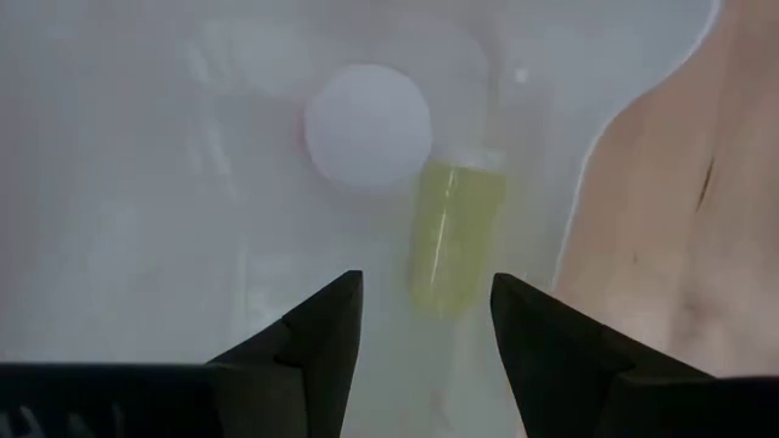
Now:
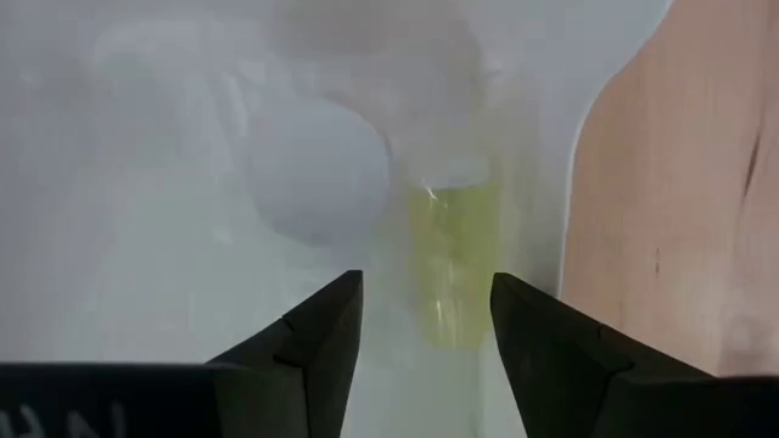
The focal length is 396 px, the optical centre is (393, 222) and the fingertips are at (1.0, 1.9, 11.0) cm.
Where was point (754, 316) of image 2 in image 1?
[697, 306]
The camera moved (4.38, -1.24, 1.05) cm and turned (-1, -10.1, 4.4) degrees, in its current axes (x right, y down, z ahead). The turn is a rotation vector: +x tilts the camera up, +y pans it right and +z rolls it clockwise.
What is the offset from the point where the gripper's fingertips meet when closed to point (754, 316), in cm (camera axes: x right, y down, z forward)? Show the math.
In image 1: (697, 306)
Lens distortion: small
With the camera's turn undone = (697, 306) rotated by (1, 10.1, -4.4) degrees = (832, 282)
Shift in x = 832 − 754 = 78 px
Pixels from centre = 832 − 393 = 439 px
Depth = (focal length × move right − pixels from centre × move ahead) ÷ shift = (396 × 4.38 − 439 × 1.05) ÷ 78 = (1734.48 − 460.95) ÷ 78 = 1273.53 ÷ 78 = 16.3 cm
Right of the camera ≈ 15.1 cm
Down from the camera ≈ 3.9 cm
From the fingertips = (right, down, depth) − fingertips = (15.1, 3.9, 16.3) − (1.0, 1.9, 11.0) = (14.1, 2.0, 5.3) cm
Would the fingertips close on that exact spot? no
